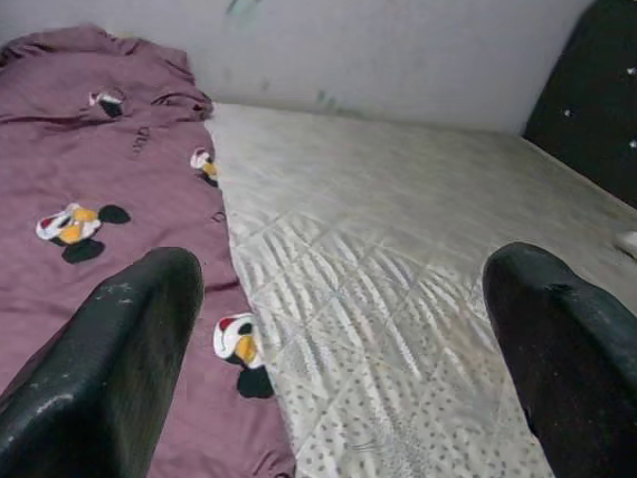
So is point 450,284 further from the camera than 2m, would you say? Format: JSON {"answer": false}
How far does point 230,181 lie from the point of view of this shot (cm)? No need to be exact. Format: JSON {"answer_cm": 94}
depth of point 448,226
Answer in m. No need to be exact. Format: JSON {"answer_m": 0.99}
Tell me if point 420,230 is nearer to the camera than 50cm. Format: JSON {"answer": false}
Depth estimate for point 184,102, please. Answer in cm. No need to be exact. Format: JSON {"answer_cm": 110}
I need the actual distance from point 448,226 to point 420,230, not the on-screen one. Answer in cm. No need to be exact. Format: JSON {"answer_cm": 8}
